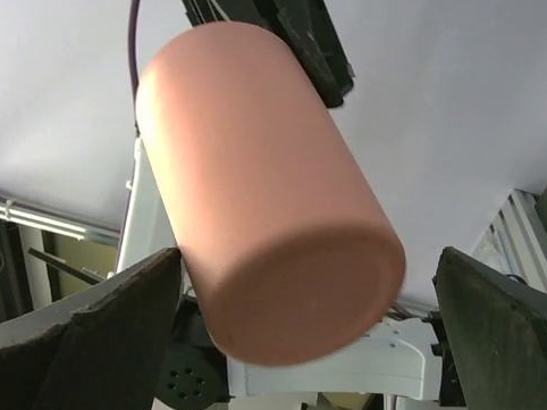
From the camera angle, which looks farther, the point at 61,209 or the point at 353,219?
the point at 61,209

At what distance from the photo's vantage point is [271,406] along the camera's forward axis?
7.675 feet

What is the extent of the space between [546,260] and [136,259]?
465 mm

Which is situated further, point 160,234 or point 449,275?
point 160,234

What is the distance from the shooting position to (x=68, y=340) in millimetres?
84

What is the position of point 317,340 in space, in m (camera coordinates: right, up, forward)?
(0.014, -0.042, 0.138)

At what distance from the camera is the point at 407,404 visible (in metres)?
0.702

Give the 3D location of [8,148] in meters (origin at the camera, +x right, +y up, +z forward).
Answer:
(-0.428, 0.092, 0.752)

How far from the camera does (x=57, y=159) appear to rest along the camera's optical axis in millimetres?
748

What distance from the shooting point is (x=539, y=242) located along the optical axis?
1.761ft

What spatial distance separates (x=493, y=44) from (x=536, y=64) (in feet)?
0.198

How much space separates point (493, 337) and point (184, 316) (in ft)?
1.274

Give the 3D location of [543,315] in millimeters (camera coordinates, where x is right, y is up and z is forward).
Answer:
(52, -21, 81)

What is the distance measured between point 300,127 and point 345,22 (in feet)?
1.523

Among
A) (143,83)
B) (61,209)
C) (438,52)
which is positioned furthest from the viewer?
(61,209)

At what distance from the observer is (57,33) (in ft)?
2.021

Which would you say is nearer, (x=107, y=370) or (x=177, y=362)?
(x=107, y=370)

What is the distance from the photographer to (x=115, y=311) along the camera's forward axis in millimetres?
102

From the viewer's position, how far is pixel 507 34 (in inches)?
20.19

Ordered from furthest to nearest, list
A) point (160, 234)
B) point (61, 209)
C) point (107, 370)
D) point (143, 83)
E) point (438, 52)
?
1. point (61, 209)
2. point (438, 52)
3. point (160, 234)
4. point (143, 83)
5. point (107, 370)

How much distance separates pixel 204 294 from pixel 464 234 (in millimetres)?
669

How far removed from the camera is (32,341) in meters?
0.076

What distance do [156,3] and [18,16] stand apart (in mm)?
195
